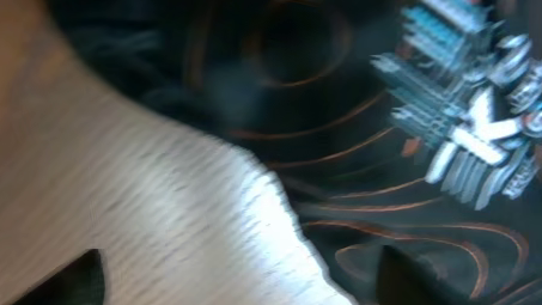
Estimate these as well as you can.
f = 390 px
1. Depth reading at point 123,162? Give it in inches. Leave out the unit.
5.6
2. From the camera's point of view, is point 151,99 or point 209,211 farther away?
point 209,211
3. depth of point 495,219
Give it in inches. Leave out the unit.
5.3
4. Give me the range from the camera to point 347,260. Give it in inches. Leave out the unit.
5.8
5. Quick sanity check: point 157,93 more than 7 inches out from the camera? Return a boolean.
False
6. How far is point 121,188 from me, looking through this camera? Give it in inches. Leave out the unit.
5.8
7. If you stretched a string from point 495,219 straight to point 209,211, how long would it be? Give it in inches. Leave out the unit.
4.0
